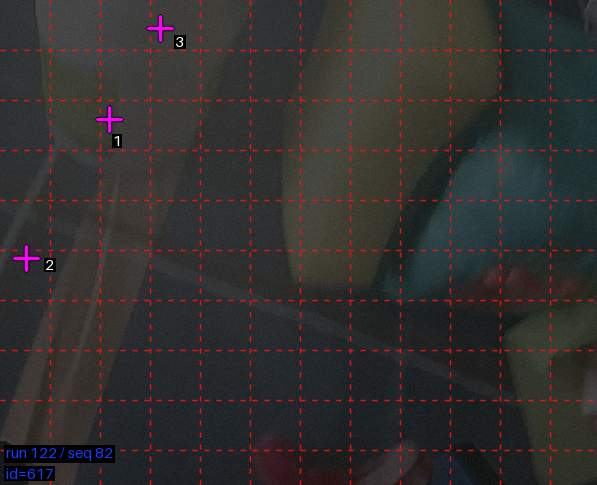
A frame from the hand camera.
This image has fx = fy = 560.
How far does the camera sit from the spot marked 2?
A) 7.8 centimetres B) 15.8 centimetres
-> B) 15.8 centimetres
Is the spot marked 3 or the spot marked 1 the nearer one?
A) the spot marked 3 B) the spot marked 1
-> A) the spot marked 3
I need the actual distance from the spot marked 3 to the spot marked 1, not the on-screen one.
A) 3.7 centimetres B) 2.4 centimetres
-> A) 3.7 centimetres
